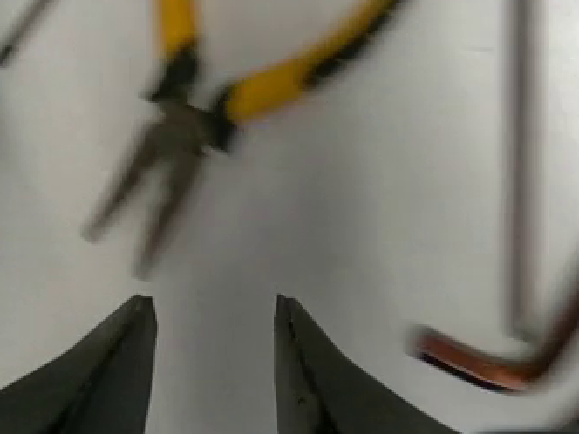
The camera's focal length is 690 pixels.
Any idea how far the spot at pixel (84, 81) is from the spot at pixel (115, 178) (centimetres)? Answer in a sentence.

My estimate is 3.8 cm.

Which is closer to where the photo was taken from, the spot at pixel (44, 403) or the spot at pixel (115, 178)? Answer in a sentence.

The spot at pixel (44, 403) is in front.

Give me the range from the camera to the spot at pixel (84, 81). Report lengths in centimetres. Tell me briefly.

Maybe 25.4 cm.

